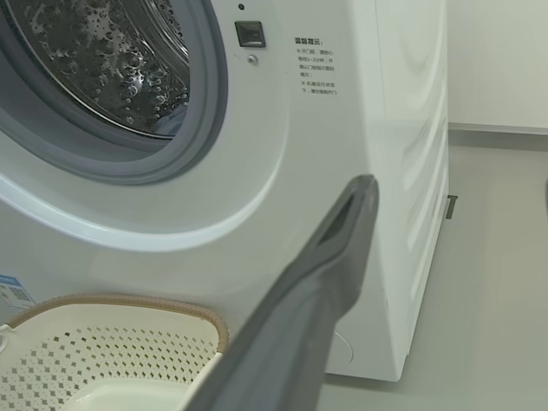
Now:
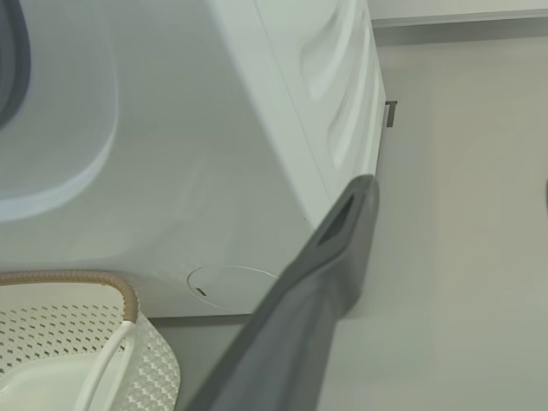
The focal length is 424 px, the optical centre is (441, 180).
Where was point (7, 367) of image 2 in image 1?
[91, 379]
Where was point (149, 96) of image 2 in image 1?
[298, 176]
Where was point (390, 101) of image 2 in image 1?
[451, 195]
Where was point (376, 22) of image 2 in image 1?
[451, 125]
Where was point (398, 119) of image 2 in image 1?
[456, 212]
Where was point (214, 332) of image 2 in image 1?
hidden
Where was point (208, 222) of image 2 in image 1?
hidden
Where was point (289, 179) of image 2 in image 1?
[380, 254]
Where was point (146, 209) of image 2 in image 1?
[261, 260]
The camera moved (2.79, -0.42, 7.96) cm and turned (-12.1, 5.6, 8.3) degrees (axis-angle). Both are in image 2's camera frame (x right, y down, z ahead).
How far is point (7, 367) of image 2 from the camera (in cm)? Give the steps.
Same point in image 1: (91, 379)
Lens distortion: too large to triangulate
Estimated depth ≈ 49.5 cm
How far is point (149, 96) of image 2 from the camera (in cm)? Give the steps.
Same point in image 1: (298, 176)
Lens distortion: small
Without the rotation = (298, 176) rotated by (12.1, -5.6, -8.3) degrees = (241, 109)
Parallax in x = 241 − 149 = 92 px
Pixels from centre = 241 − 441 = -200 px
Depth = (focal length × move right − pixels from centre × move ahead) / parallax = (424 × 2.79 − (-200) × 7.96) / 92 = (1182.96 − (-1592)) / 92 = 2774.96 / 92 = 30.2 cm
